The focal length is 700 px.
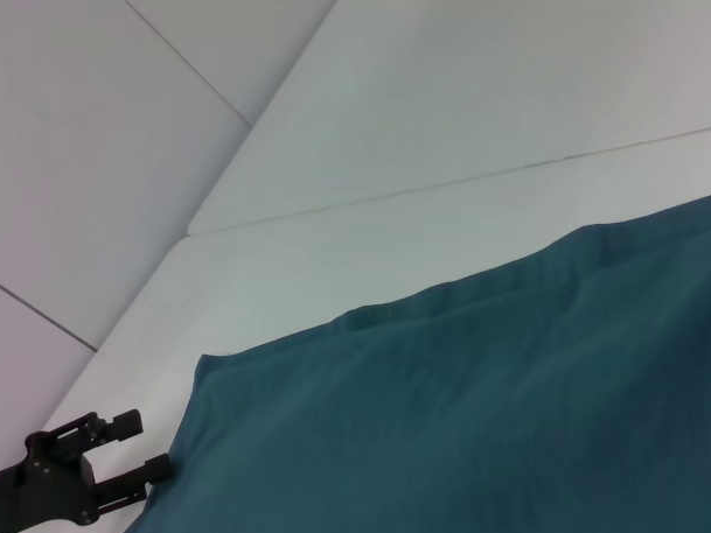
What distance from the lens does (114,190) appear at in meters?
0.91

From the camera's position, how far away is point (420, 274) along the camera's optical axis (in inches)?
20.00

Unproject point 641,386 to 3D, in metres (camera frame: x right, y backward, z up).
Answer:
(0.131, -0.327, -0.055)

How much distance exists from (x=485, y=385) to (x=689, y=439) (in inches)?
4.59

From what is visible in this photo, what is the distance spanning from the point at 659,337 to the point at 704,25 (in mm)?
252

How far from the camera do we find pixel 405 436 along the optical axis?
40.6 centimetres

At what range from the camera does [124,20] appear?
3.111 feet

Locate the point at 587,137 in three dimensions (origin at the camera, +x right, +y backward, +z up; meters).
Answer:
(0.157, -0.480, 0.087)

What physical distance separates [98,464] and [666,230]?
54.2 centimetres

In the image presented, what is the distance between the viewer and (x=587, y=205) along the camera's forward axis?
43.5cm

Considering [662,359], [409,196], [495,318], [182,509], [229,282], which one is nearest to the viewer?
[662,359]

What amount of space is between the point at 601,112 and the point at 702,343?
0.22 m

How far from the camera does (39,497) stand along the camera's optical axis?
522 millimetres

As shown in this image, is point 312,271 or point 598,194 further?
point 312,271

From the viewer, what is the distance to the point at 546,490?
0.33 meters

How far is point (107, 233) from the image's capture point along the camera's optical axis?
90.2 cm

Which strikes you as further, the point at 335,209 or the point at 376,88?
the point at 376,88

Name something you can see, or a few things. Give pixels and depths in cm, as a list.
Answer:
- pale tiled floor [81, 156]: 89.1 cm
